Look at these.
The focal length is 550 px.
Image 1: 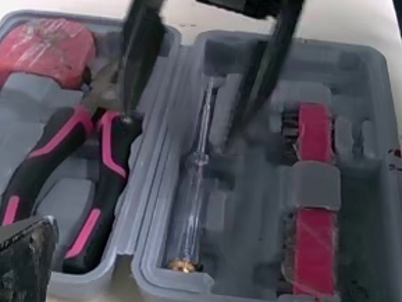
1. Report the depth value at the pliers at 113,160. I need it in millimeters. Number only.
260
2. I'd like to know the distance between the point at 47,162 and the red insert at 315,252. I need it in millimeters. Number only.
129
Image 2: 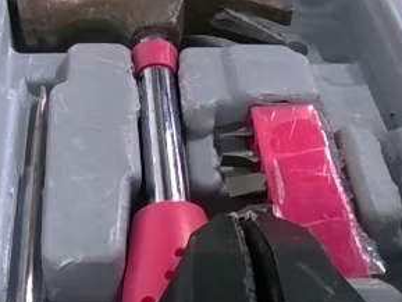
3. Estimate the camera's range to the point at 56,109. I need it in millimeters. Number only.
122
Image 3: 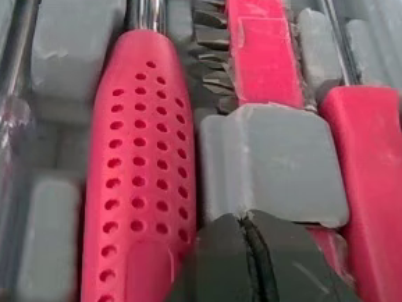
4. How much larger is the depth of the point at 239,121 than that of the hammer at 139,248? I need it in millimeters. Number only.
26
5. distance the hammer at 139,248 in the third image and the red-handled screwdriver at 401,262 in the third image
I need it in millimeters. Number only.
49
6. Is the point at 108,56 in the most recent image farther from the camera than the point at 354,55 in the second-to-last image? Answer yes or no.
No
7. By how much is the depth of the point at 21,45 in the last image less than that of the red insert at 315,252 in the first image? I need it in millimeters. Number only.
112
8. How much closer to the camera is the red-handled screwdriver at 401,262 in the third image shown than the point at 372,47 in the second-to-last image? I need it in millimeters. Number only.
54
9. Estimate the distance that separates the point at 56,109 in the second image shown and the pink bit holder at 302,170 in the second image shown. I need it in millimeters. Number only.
56
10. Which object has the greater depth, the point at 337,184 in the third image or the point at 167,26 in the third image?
point at 167,26 in the third image
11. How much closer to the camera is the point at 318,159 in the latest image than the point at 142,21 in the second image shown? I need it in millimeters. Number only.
28
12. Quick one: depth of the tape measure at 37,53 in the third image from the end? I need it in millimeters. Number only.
317
